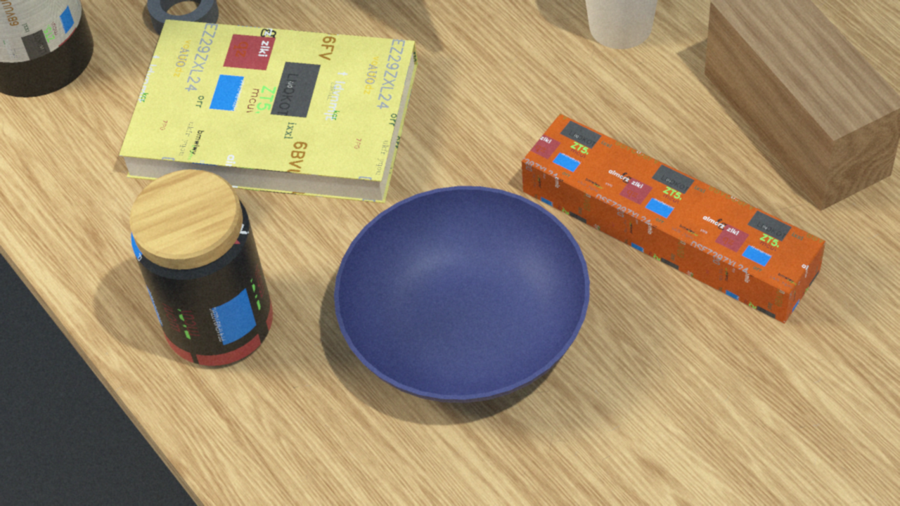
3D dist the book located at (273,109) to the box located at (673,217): 0.298 m
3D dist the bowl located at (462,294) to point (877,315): 0.274 m
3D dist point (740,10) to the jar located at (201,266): 0.416 m
